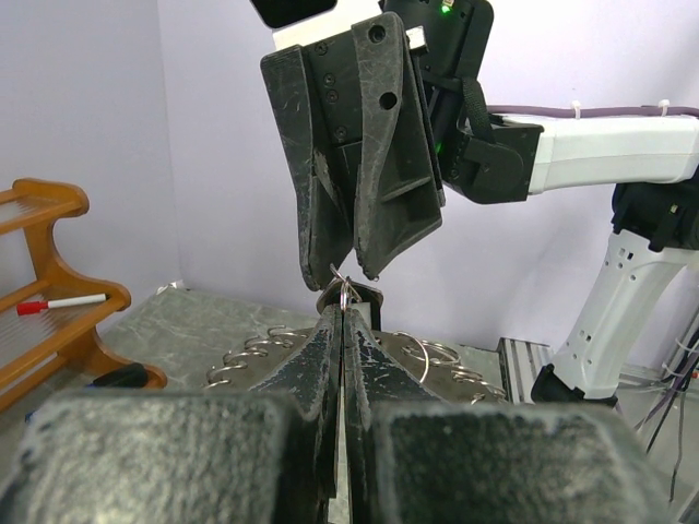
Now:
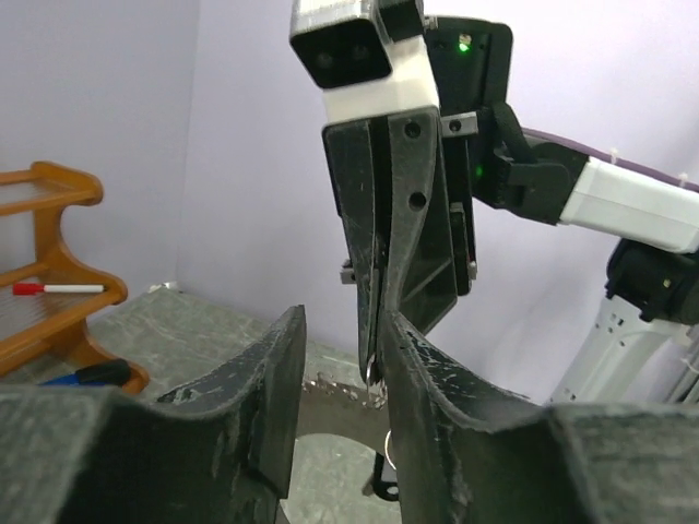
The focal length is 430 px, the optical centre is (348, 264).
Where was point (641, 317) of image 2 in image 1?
[650, 247]
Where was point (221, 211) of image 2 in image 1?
[214, 203]
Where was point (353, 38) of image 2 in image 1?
moved
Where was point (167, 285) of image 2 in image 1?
[174, 285]
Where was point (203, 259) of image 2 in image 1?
[204, 253]
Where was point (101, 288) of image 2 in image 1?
[103, 297]
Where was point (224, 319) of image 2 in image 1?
[234, 310]
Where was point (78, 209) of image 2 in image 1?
[67, 221]
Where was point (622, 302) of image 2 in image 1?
[629, 236]
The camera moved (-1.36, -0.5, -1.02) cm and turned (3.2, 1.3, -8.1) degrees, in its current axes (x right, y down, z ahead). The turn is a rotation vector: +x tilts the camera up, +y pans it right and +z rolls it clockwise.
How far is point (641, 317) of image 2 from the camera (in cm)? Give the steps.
Same point in image 1: (650, 247)
Lens distortion: small
Corrected for the turn = (650, 247) rotated by (-3.2, -1.3, 8.1) degrees = (634, 312)
Disparity in x = 634 - 641 = -7 px, too small to triangulate
Estimated depth ≈ 43.8 cm
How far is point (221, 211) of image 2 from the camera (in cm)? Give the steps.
Same point in image 1: (214, 203)
Lens distortion: small
Corrected for the turn = (214, 203) rotated by (-3.2, -1.3, 8.1) degrees = (213, 208)
Disparity in x = 213 - 221 = -8 px, too small to triangulate
Estimated depth ≈ 89.6 cm
